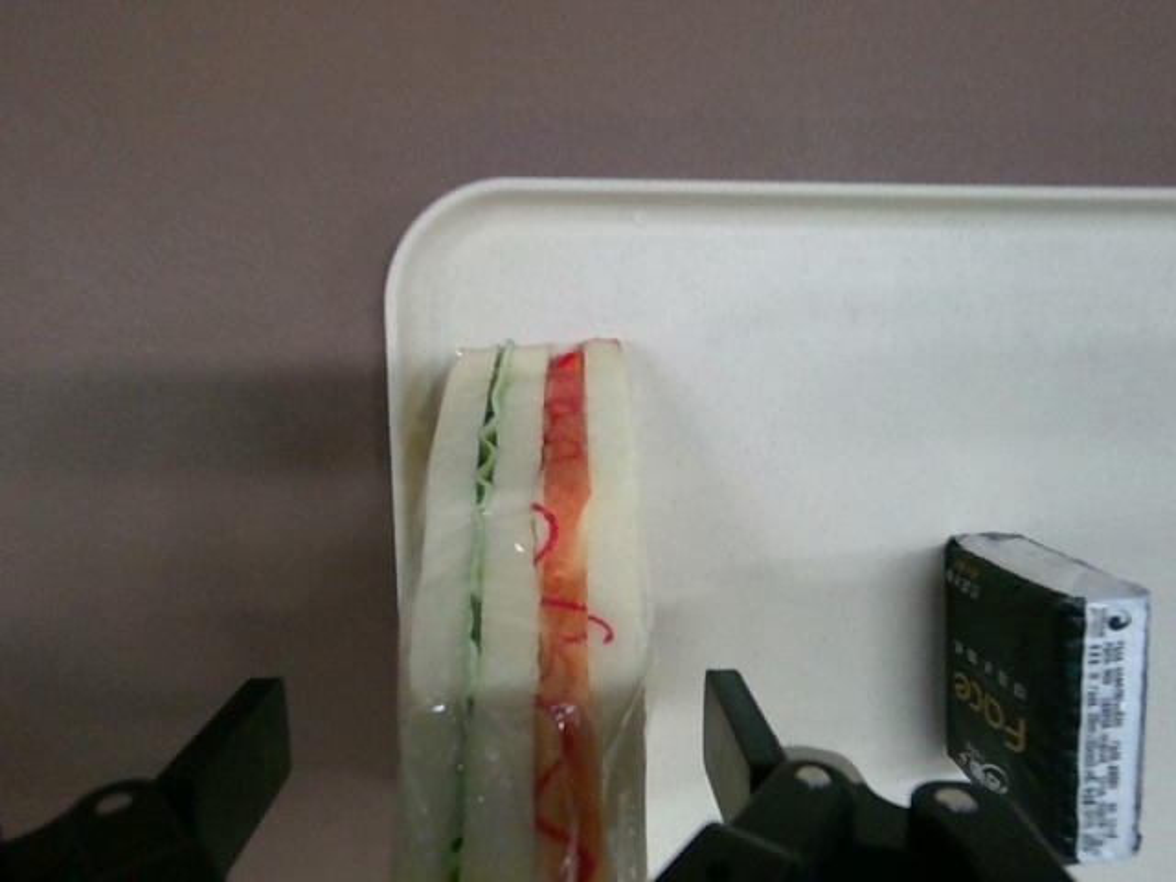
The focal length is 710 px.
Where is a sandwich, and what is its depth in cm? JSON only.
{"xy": [531, 609], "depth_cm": 13.5}
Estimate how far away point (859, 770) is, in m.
0.23
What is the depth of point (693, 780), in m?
0.23
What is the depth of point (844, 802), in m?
0.10
